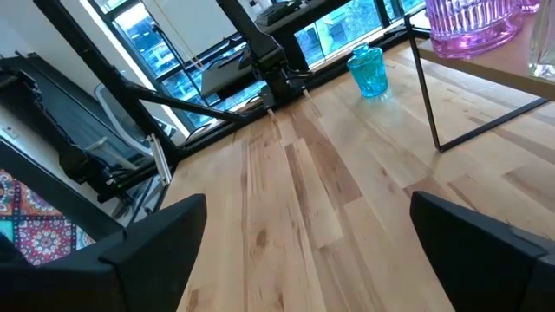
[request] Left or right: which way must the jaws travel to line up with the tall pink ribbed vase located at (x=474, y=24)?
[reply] Right.
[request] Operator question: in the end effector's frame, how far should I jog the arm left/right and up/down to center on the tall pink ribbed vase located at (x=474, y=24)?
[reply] Right 0.139 meters and up 0.076 meters.
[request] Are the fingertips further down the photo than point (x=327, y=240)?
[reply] No.
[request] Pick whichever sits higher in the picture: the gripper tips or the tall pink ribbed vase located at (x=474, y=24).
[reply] The tall pink ribbed vase located at (x=474, y=24).
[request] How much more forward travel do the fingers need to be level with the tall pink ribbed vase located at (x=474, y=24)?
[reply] Approximately 0.145 meters.
